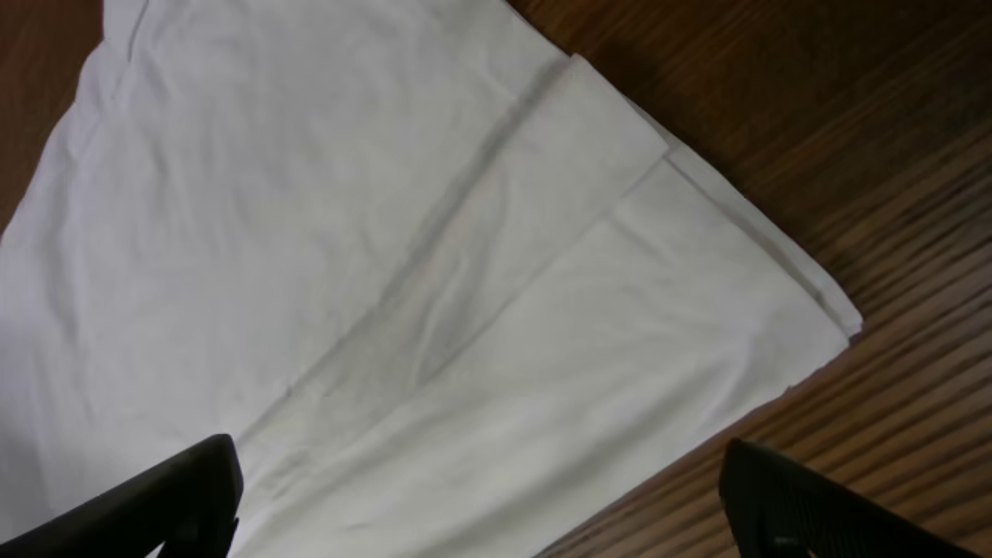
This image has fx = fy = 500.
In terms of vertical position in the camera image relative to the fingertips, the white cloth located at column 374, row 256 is further up.
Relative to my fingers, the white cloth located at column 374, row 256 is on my left.
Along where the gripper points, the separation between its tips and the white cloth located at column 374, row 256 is 13cm.
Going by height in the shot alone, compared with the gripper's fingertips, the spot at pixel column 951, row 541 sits lower.
